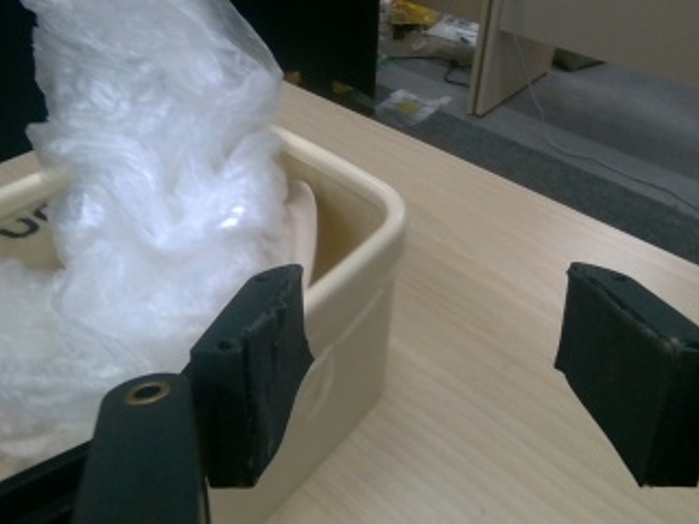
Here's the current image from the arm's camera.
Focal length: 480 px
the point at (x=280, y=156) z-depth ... 27 centimeters
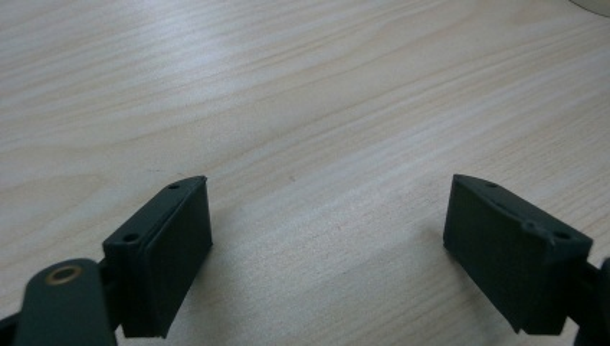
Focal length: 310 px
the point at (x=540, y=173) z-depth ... 12 centimeters
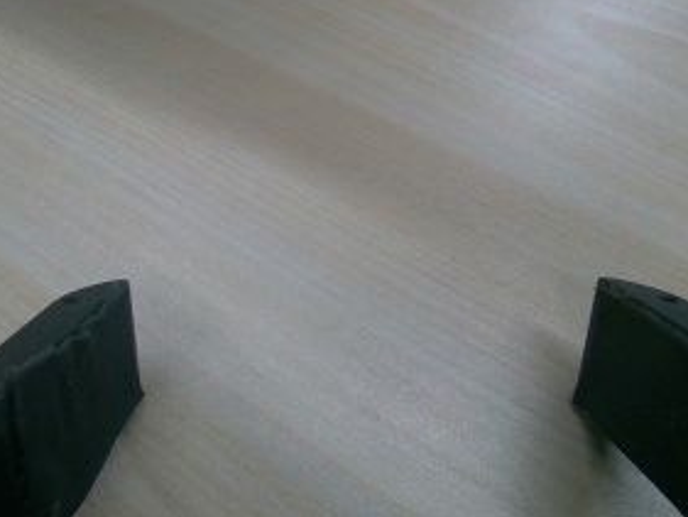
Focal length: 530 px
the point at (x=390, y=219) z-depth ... 12 centimeters
